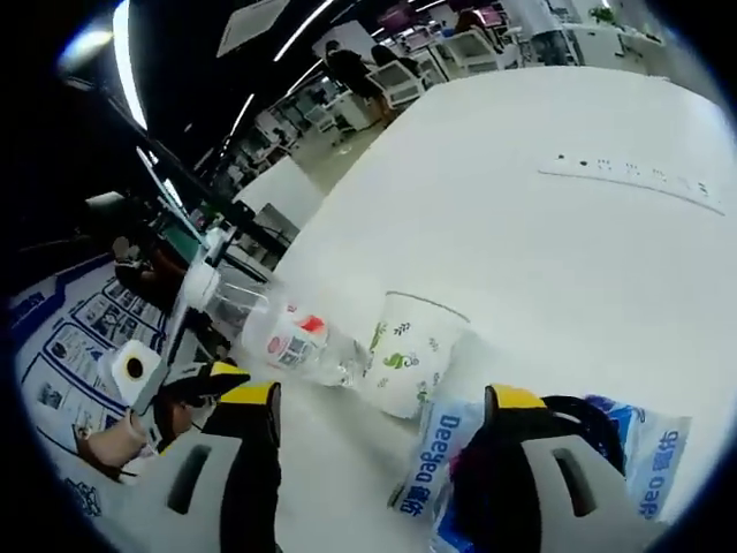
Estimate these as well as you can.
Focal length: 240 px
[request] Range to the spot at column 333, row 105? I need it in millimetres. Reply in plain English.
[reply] From where the picture was taken, the spot at column 333, row 105 is about 3375mm away.
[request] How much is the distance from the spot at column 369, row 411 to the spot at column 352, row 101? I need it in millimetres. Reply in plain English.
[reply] The actual distance between the spot at column 369, row 411 and the spot at column 352, row 101 is close to 4165mm.
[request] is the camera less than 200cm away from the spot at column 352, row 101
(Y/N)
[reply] N.
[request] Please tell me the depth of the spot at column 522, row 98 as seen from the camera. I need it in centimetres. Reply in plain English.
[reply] In camera coordinates, the spot at column 522, row 98 has a depth of 33.8cm.
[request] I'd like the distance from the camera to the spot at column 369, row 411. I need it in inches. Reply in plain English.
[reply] The distance between the lens and the spot at column 369, row 411 is 8.0in.
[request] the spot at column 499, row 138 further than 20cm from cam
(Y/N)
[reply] Y.
